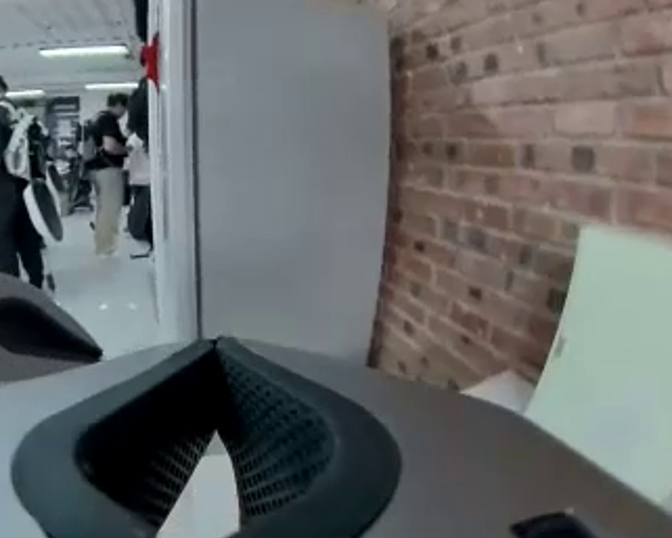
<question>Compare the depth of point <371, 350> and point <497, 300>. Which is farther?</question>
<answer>Point <371, 350> is farther.</answer>
